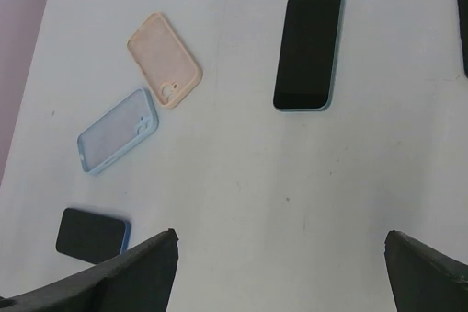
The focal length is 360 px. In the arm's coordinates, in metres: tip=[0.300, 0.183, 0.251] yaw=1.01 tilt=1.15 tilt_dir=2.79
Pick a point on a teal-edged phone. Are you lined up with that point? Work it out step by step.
Teal-edged phone: at (307, 50)
Going straight down, the gripper lands at: (386, 259)
Offset right in the picture ≈ -0.070 m
Offset up in the picture ≈ 0.241 m
Picture right, in the arm's axes = (cos(yaw), sin(yaw)) = (cos(1.01), sin(1.01)) = (0.532, 0.847)
Picture up, in the arm's axes = (-sin(yaw), cos(yaw)) = (-0.847, 0.532)
Move = offset right × picture right + offset up × picture up = -0.070 × (0.532, 0.847) + 0.241 × (-0.847, 0.532) = (-0.241, 0.069) m
Target = tip + move = (0.300, 0.183) + (-0.241, 0.069) = (0.059, 0.252) m
Distance to move = √((-0.241)² + 0.069²) = 0.251 m
Lined up (within 0.02 m)? 0.251 ≥ 0.02, so no
